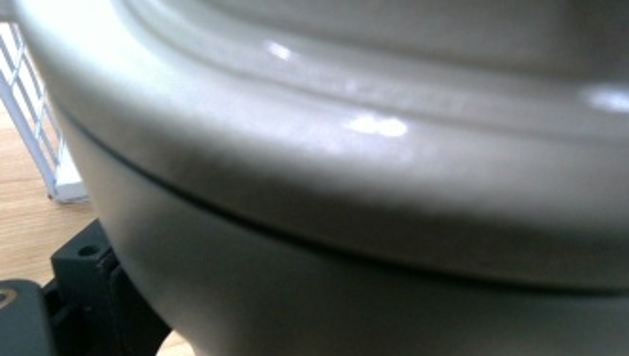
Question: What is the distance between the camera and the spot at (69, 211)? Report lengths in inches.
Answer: 8.2 in

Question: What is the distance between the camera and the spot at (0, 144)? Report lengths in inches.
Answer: 9.6 in

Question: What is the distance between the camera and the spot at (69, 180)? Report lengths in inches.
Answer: 7.9 in

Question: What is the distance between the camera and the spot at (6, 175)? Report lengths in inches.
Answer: 8.9 in

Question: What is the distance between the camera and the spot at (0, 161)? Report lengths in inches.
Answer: 9.2 in

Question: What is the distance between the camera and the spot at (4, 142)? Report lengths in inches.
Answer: 9.7 in

